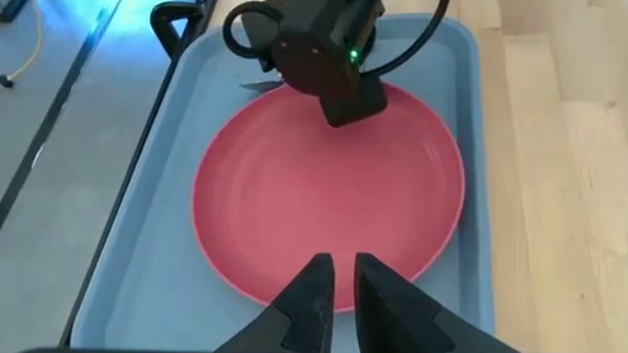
The surface at x=480, y=31 lies at a distance from the surface at x=501, y=106 of about 4.9 inches.
The picture puts the surface at x=457, y=244 at a depth of 13.9 inches.
Seen from the camera, of the surface at x=338, y=84 and the surface at x=501, y=106 the further one is the surface at x=501, y=106.
The camera sees the surface at x=321, y=118 at a depth of 17.1 inches.
